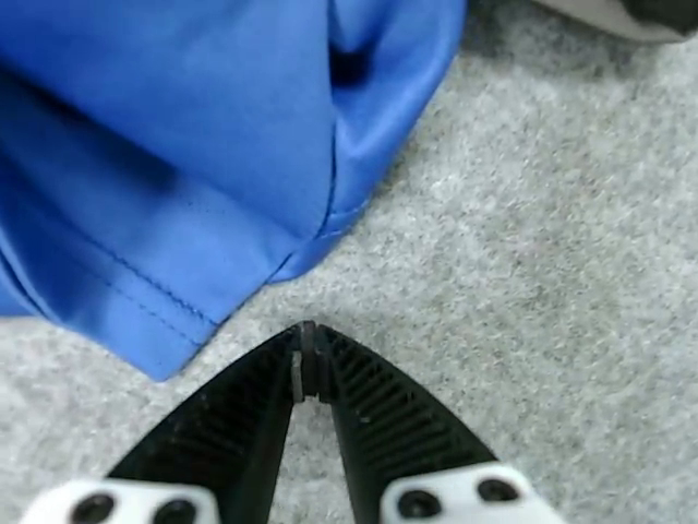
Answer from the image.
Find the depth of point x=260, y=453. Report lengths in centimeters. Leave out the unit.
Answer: 8.7
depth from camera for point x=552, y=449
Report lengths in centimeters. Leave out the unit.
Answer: 14.3
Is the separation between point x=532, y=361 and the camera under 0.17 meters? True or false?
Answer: True.
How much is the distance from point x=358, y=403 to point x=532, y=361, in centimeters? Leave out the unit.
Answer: 6.2
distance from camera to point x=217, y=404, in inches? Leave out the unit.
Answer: 3.8
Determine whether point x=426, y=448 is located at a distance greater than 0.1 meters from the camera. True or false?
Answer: False.
